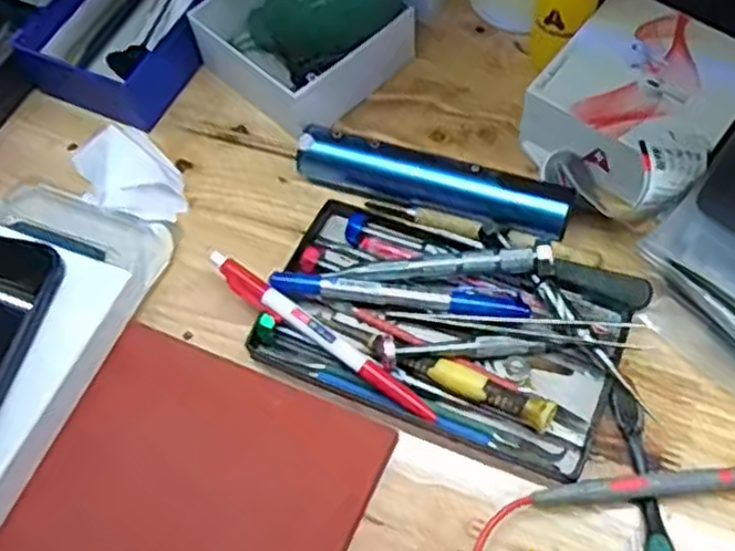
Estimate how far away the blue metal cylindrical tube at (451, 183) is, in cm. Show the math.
Edge pixels: (297, 151), (569, 216)
Physical size ~ 15.2 cm
Size in pixels = sqrt((569 - 297)**2 + (216 - 151)**2) = 280 px
Focal length ~ 780 px
Depth = focal length * physical size / size in pixels = 780 * 15.2 / 280 = 42.3 cm
